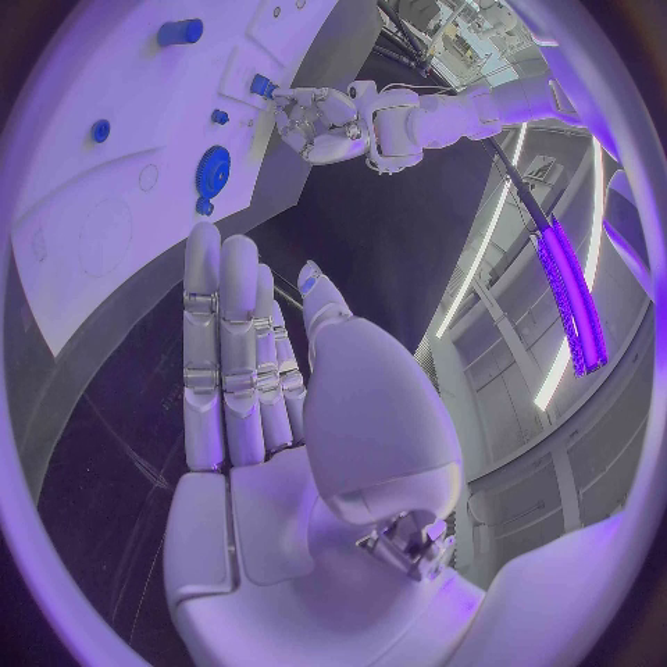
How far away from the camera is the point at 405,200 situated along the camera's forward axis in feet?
3.337

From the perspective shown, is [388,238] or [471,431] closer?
[388,238]

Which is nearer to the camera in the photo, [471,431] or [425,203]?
[425,203]

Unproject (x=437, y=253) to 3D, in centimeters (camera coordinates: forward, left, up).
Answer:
(113.8, -77.6, 44.8)

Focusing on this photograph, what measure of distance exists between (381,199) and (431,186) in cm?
36.5

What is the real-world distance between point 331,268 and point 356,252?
0.606 ft

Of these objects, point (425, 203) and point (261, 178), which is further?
point (425, 203)

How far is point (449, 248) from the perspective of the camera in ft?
3.674

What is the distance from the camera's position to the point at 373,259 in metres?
1.170

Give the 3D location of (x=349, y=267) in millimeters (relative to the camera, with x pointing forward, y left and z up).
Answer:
(1199, -152, 346)

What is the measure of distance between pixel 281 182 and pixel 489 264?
3695 mm

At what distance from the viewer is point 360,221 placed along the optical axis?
42.51 inches

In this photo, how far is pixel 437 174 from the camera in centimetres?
93.8

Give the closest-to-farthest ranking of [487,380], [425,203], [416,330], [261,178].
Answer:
[261,178] < [425,203] < [416,330] < [487,380]

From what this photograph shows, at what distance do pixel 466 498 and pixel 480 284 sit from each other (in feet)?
7.493

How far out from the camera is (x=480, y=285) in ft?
7.075

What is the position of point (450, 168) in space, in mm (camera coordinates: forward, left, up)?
(915, -842, 892)

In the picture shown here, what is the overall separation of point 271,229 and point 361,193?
589 mm

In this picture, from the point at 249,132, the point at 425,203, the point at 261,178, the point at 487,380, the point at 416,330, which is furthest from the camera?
the point at 487,380

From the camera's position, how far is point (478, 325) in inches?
94.11

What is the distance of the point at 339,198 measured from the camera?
3.360ft

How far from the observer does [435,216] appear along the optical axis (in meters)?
1.043

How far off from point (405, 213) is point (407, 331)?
0.698m
